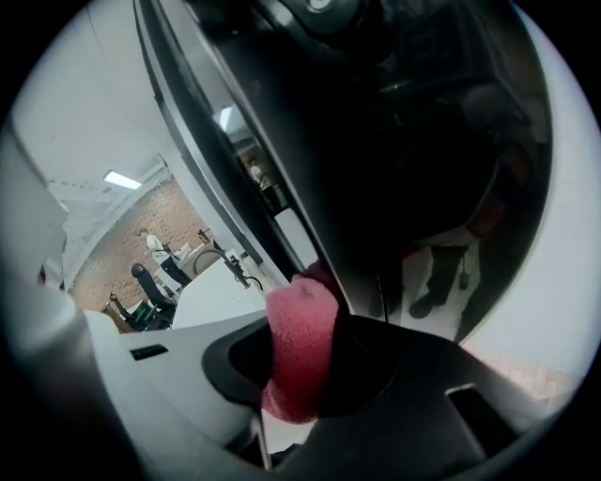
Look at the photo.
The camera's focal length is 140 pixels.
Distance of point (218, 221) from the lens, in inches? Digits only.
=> 85.8
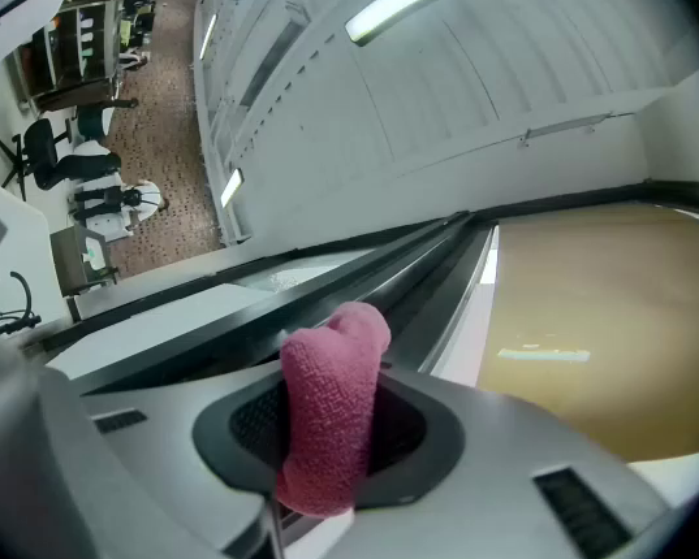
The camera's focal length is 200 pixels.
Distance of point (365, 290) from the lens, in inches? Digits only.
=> 9.2
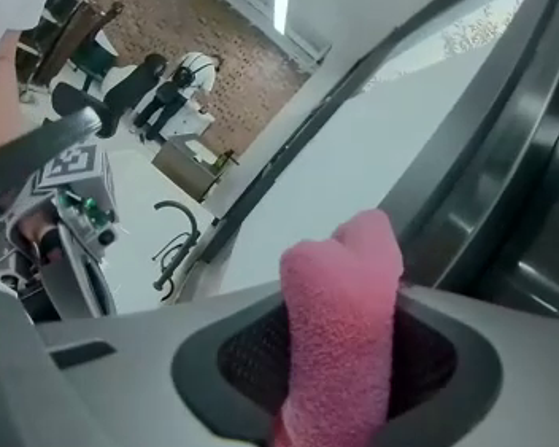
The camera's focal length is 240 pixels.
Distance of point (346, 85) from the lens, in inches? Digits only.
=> 58.1
